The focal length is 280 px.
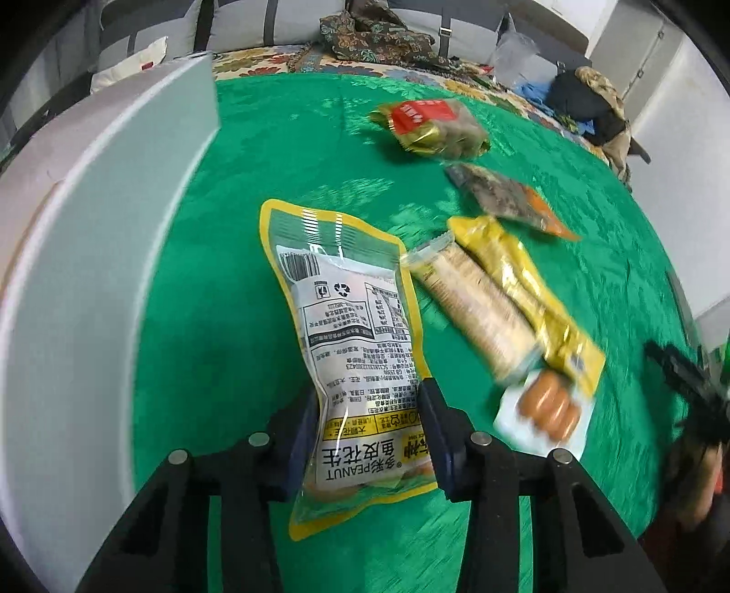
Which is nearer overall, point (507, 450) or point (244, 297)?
point (507, 450)

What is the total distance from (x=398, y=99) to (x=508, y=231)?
25.1 cm

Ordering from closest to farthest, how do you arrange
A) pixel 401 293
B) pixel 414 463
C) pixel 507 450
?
pixel 507 450, pixel 414 463, pixel 401 293

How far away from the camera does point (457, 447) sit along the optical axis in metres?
0.07

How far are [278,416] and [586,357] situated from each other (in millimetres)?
188

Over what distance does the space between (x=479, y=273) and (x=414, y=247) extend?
46 millimetres

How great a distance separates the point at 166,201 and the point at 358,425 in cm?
20.1

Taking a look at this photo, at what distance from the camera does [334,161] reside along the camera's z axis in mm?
211

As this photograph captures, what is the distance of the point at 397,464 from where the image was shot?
0.10m

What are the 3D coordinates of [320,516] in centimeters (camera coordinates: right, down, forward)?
(-2.1, 8.8, 9.8)

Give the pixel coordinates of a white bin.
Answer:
(105,219)

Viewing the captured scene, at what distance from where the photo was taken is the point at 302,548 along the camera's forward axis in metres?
0.10

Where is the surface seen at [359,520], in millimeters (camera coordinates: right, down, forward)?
(-4, 99, 108)

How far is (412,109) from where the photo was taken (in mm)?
194

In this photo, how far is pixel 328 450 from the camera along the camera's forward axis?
0.09 metres

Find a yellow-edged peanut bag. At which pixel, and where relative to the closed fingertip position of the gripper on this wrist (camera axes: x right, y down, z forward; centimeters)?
(351, 329), offset (-0.6, -2.8, -1.9)

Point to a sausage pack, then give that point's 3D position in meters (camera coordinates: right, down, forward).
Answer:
(543, 411), at (0.101, 0.056, 0.132)

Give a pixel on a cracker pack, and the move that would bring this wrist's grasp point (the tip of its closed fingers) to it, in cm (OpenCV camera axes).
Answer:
(479, 306), offset (6.4, -3.9, 2.1)

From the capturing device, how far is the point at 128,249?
11.9cm

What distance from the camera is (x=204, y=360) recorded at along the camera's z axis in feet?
0.42

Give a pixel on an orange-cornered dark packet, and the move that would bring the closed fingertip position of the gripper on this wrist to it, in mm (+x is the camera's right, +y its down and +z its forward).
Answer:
(507,196), offset (119, -134, 74)

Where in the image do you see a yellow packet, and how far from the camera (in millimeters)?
(525, 292), 158 millimeters

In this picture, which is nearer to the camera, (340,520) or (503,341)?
(340,520)
